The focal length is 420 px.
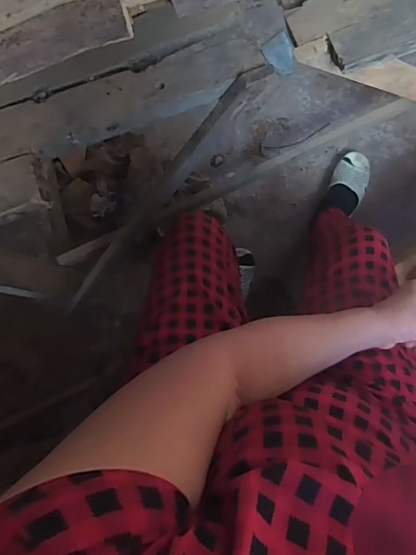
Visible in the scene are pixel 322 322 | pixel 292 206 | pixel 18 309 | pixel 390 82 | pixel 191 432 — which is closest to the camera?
pixel 191 432

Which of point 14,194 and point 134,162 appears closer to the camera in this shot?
point 14,194

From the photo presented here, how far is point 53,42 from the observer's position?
0.411 meters

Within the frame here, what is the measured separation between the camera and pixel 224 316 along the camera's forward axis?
22.20 inches

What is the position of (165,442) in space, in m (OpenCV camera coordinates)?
(-0.020, 0.087, 0.261)

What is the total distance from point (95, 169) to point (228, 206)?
351mm

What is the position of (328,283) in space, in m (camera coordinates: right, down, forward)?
(0.166, 0.005, 0.564)

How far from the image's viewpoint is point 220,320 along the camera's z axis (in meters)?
0.557

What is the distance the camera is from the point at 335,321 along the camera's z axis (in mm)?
431

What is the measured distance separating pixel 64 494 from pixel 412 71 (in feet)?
2.101

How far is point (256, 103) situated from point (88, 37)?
0.802 meters

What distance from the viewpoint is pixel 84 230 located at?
1.160m

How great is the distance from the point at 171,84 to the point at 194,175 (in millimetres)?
637

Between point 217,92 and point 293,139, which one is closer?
point 217,92

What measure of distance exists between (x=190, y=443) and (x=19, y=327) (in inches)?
40.20

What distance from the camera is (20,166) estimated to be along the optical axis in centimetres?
50.4

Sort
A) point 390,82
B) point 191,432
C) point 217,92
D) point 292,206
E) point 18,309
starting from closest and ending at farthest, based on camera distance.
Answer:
point 191,432 < point 217,92 < point 390,82 < point 292,206 < point 18,309

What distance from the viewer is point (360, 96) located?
1.071 meters

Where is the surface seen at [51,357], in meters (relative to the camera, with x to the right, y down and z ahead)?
(-0.371, 0.181, 1.184)

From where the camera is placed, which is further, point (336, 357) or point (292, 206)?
point (292, 206)

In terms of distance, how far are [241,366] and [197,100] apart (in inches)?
11.95

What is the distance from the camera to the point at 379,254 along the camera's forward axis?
56.3 cm

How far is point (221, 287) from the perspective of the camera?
0.588m
